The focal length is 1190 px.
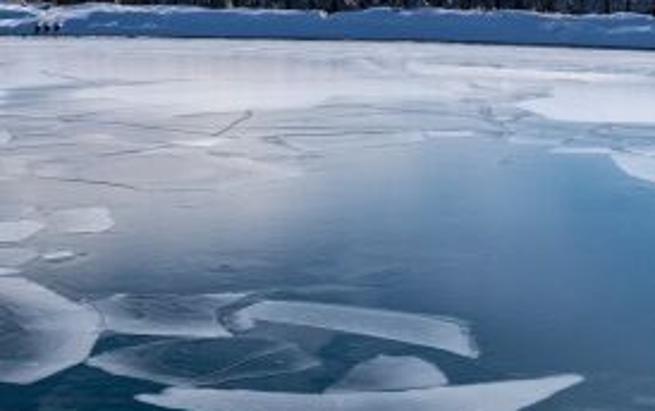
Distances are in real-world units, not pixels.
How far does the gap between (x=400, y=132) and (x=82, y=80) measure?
35.6ft

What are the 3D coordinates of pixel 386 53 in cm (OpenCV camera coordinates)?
(192, -502, 3970)

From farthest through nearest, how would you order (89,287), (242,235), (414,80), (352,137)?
(414,80) > (352,137) > (242,235) > (89,287)

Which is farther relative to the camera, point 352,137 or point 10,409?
point 352,137

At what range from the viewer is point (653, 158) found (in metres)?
15.8

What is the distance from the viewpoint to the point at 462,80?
28.4 meters

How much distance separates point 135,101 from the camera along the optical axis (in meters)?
21.8

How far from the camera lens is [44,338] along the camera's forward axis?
7345 millimetres

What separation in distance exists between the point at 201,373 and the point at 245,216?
14.4ft

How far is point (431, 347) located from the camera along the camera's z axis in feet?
24.6

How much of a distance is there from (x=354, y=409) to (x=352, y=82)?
2092cm

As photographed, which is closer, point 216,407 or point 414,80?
point 216,407

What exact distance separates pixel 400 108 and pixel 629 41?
25.7m

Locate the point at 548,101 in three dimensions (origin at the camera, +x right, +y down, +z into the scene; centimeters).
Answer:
(416, -201, 2339)

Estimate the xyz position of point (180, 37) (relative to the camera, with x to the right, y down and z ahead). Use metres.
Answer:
(-6.27, -7.22, 50.50)

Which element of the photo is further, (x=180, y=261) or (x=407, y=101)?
(x=407, y=101)

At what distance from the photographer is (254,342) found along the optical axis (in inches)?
294

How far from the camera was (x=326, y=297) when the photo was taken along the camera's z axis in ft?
28.0

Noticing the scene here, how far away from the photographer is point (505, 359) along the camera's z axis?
7.30 metres

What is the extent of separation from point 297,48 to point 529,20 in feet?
34.6

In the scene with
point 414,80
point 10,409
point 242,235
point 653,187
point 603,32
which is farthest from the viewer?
point 603,32

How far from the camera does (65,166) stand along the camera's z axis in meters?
13.9

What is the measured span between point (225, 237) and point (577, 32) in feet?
125
